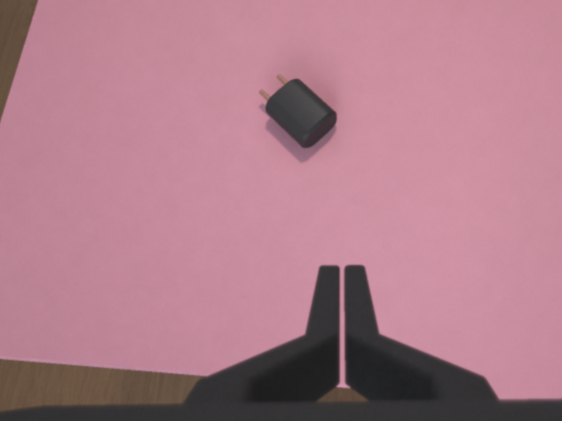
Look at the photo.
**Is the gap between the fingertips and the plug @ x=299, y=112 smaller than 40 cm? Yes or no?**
yes

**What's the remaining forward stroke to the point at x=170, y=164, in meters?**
0.282 m from the fingertips.

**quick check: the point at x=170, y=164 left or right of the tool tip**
That's left.

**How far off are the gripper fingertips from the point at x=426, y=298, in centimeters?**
The fingertips are 23.8 cm from the point at x=426, y=298.

